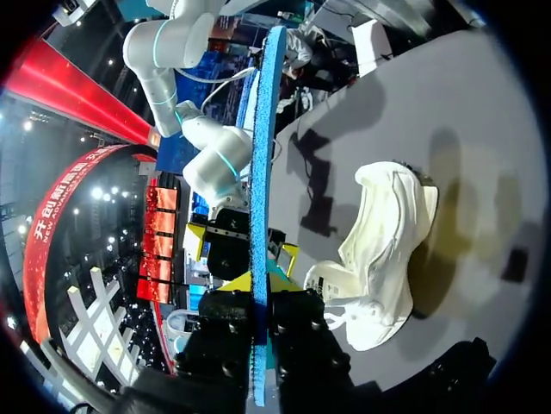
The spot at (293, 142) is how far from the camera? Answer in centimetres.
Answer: Its depth is about 72.3 centimetres.
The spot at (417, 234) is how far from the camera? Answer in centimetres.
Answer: Its depth is about 18.3 centimetres.
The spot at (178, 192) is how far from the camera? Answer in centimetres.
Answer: Its depth is about 600.4 centimetres.
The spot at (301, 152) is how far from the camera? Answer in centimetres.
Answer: Its depth is about 63.7 centimetres.
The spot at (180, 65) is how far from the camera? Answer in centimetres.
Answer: Its depth is about 25.9 centimetres.
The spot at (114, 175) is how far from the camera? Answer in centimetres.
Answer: Its depth is about 399.1 centimetres.
